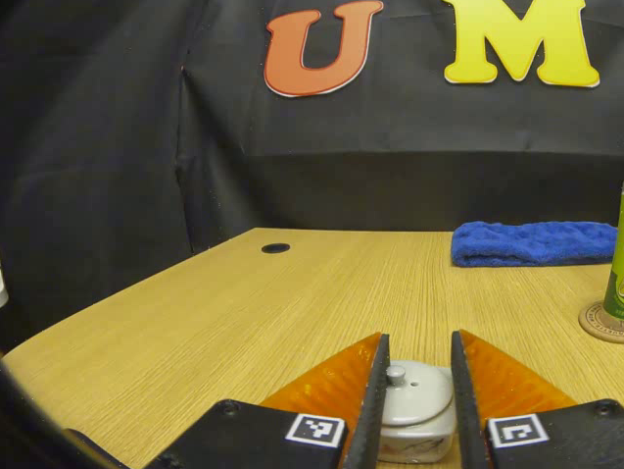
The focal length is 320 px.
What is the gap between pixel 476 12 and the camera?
440 millimetres

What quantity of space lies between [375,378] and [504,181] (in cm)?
54.5

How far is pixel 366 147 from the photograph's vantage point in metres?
0.606

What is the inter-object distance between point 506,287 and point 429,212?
0.298 m

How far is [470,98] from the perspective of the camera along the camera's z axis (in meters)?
0.495

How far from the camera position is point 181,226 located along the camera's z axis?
2.676 ft

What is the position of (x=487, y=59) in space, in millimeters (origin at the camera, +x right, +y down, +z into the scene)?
(321, -403, 460)

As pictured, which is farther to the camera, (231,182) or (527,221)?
(231,182)

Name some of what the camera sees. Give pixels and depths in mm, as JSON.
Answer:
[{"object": "wooden counter", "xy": [235, 320], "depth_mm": 333}, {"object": "blue towel", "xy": [535, 241], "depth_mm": 378}, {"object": "coaster", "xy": [610, 331], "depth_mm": 170}, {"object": "white teapot", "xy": [415, 413], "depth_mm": 98}]

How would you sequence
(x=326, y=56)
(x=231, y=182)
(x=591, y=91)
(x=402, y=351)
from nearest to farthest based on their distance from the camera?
(x=402, y=351), (x=591, y=91), (x=326, y=56), (x=231, y=182)

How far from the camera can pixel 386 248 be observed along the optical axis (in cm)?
52.7

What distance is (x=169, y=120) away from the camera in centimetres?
75.4

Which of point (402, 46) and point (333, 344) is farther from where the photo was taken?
point (402, 46)

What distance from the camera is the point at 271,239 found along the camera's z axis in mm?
655

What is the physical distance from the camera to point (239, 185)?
768 millimetres

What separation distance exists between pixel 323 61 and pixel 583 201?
669 millimetres

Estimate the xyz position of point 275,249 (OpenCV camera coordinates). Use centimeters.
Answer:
(-6.9, 3.2, 58.4)

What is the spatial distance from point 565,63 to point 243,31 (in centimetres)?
81.6
